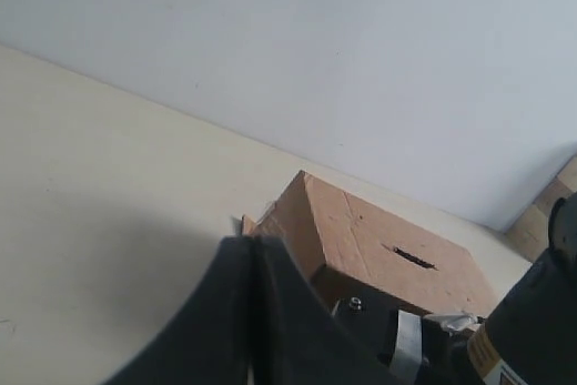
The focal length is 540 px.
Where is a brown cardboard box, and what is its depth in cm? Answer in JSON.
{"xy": [346, 243], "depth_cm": 41.6}
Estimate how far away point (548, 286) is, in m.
0.25
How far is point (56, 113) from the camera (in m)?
0.57
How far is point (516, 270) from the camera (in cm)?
89.5
